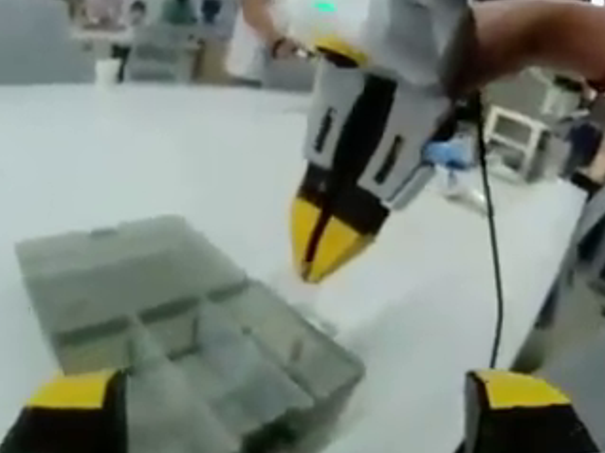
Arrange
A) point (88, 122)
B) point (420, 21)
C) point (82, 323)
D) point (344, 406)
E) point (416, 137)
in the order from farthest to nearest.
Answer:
point (88, 122)
point (344, 406)
point (82, 323)
point (416, 137)
point (420, 21)

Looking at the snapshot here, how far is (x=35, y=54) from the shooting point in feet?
3.216

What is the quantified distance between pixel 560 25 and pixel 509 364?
0.310m

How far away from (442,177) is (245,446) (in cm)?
86.1

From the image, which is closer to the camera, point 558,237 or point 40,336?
point 40,336

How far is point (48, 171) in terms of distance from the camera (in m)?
0.472

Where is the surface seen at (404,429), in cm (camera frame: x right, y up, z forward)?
(7.5, -14.9, 26.3)

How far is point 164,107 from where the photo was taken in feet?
2.993

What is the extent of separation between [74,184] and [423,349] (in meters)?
0.453

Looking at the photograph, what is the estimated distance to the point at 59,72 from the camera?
1.077 m

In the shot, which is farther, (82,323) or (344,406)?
(344,406)

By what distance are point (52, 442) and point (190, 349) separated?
0.228 metres

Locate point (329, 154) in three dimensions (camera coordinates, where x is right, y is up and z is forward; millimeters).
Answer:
(15, 40, 222)

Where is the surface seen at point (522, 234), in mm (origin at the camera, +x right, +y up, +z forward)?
(431, -20, 707)

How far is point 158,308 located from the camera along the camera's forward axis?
0.261 meters

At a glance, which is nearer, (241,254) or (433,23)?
(433,23)

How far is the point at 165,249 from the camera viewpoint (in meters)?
0.342

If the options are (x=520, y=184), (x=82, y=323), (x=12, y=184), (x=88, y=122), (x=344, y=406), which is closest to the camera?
(x=82, y=323)

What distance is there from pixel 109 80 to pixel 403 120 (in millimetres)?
1044

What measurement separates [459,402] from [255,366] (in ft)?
0.593

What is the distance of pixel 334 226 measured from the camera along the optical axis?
0.732ft

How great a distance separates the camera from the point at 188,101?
1.029 meters

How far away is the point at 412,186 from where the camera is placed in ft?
0.661
